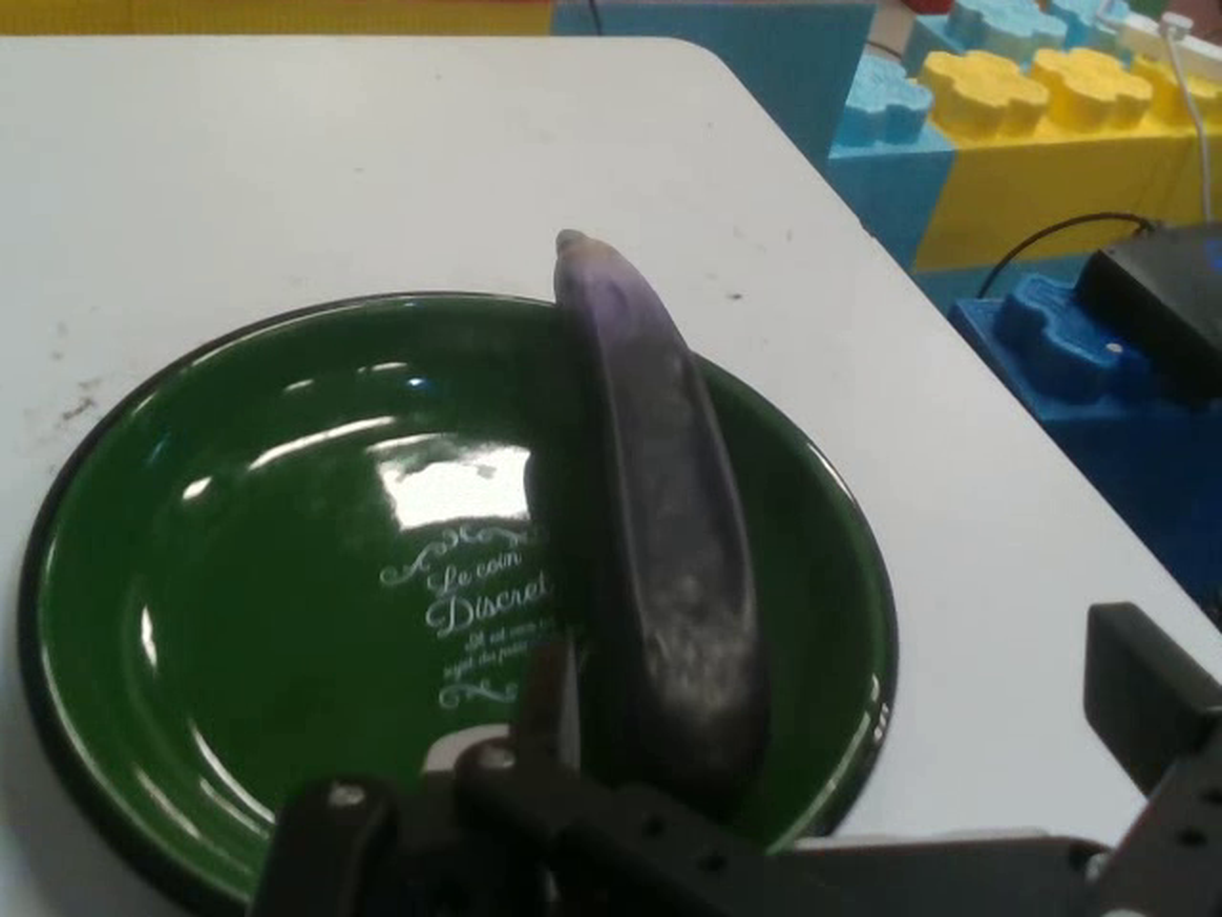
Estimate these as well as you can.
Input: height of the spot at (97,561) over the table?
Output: About 0.8 inches
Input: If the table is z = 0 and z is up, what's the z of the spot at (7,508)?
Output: About 0.0 inches
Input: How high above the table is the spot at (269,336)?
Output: About 1.2 inches
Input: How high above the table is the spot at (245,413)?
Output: About 0.7 inches
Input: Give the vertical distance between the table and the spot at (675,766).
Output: About 1.1 inches
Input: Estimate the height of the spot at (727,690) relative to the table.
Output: About 1.4 inches
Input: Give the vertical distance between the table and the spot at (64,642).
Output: About 1.1 inches
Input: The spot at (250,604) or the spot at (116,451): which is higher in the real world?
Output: The spot at (116,451)
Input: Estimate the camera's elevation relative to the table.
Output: About 10.4 inches
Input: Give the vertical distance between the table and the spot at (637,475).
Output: About 2.0 inches
